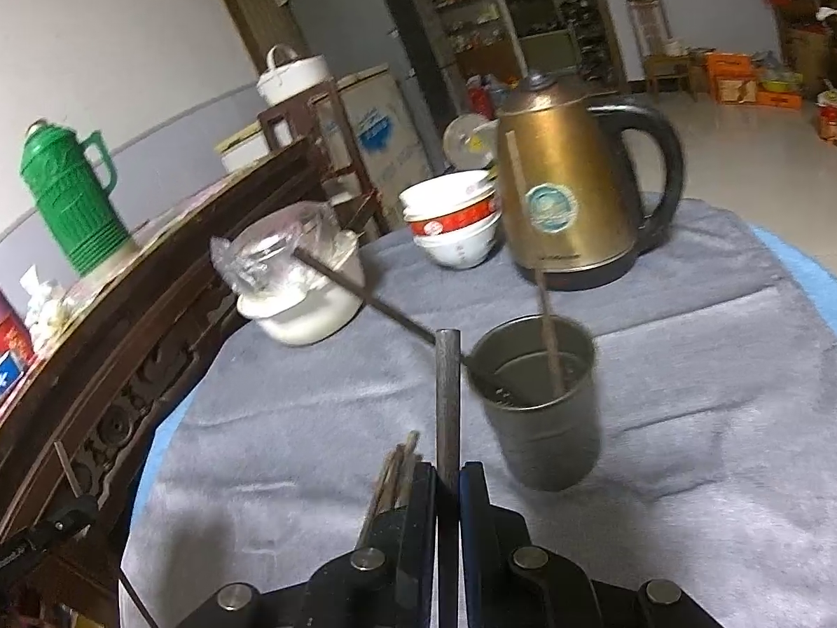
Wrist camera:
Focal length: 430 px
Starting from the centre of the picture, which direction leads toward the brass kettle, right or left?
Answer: Right
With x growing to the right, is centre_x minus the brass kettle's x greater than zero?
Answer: No
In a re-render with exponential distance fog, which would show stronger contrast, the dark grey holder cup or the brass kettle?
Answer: The dark grey holder cup
